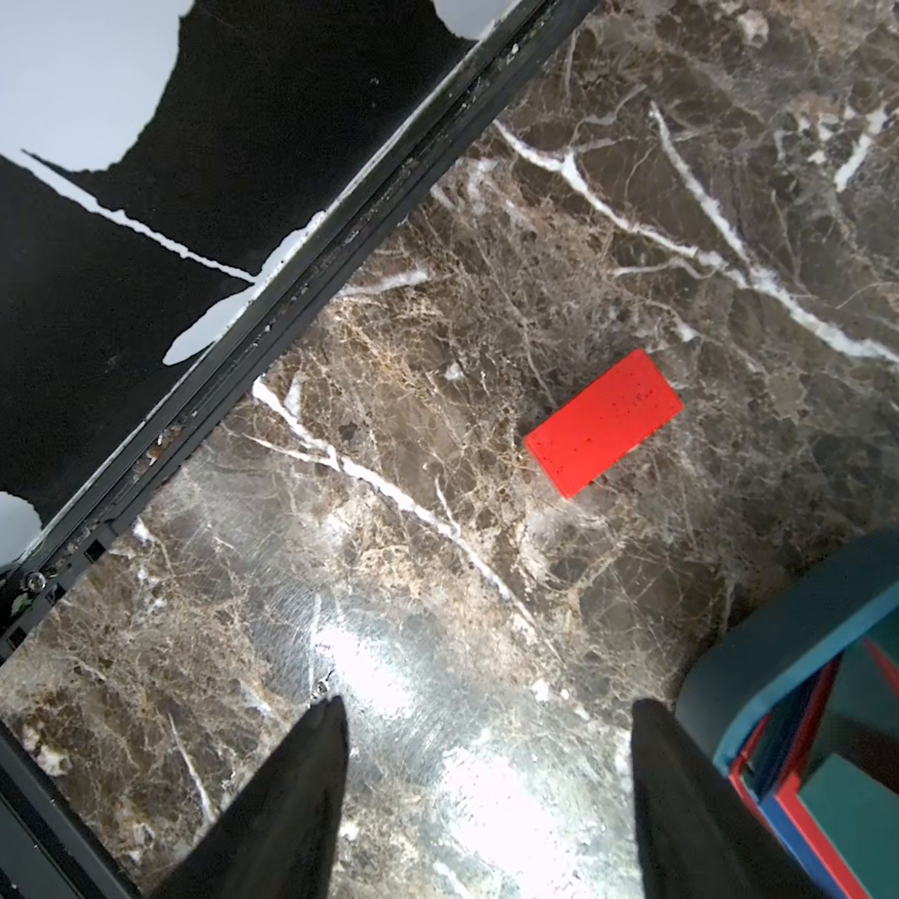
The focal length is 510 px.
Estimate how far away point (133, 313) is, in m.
0.23
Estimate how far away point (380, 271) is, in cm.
23.8
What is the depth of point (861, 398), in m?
0.22
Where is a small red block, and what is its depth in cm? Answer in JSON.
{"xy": [631, 401], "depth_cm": 19.9}
